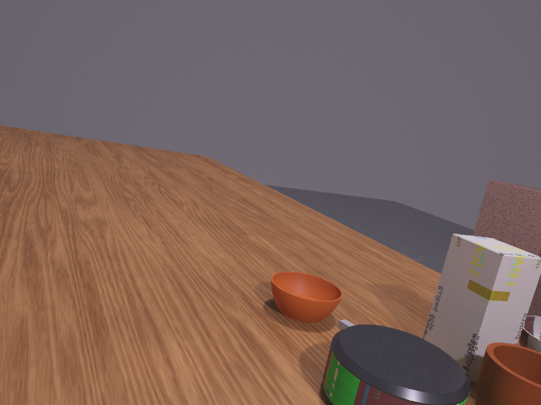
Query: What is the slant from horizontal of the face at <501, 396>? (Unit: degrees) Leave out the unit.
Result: 87
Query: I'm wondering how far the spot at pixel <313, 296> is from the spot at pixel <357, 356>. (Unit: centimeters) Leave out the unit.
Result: 15.5
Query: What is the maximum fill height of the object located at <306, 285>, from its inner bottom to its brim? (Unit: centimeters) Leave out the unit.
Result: 1.9
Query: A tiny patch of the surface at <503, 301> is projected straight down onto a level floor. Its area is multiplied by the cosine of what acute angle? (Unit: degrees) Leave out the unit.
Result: 90
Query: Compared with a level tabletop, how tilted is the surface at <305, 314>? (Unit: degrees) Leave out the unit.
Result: 62
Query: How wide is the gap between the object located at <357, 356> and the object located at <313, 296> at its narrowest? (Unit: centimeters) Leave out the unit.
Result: 5.3
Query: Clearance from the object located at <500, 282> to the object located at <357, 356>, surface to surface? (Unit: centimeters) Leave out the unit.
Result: 4.1
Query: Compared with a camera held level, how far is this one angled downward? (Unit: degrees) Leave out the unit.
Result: 10
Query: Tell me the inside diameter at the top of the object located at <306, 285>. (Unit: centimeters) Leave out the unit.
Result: 6.2
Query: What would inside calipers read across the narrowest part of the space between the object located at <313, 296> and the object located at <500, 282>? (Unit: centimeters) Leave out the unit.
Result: 7.2
